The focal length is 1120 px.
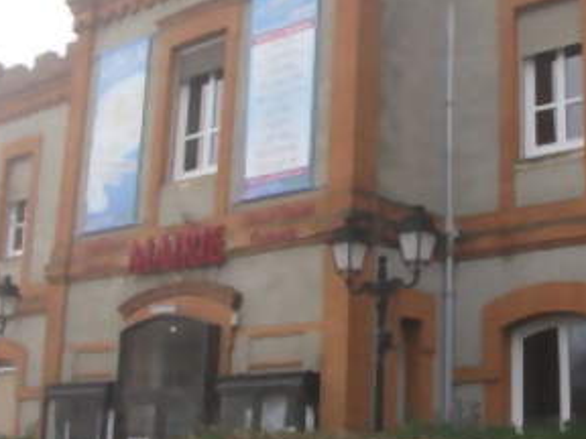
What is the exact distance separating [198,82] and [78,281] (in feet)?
11.5

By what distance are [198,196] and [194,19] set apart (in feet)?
9.15

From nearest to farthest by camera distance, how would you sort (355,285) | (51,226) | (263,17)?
(355,285) < (263,17) < (51,226)

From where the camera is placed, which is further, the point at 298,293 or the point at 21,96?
the point at 21,96

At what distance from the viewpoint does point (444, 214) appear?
1459 centimetres

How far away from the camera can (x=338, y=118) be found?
1390cm

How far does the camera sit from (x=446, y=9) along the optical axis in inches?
606

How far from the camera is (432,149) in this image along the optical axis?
14725mm

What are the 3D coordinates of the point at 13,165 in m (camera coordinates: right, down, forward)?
(-5.61, -1.10, 23.22)

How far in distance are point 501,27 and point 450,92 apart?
1.11m

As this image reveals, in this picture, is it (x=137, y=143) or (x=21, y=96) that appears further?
(x=21, y=96)

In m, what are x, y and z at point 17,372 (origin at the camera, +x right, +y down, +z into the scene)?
(-4.95, 2.77, 20.89)

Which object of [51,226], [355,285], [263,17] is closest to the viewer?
[355,285]

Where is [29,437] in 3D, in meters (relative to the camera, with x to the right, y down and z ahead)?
(-4.20, 3.51, 18.53)

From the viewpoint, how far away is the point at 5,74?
24089mm

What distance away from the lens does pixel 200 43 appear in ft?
54.6

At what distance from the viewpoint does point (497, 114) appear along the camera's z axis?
14.4 meters

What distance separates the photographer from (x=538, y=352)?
13.6 m

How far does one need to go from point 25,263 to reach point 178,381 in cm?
751

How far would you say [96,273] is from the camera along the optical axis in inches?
663

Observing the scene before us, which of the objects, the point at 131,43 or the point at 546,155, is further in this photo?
the point at 131,43

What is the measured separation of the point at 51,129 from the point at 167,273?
305 inches

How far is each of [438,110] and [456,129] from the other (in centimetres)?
35
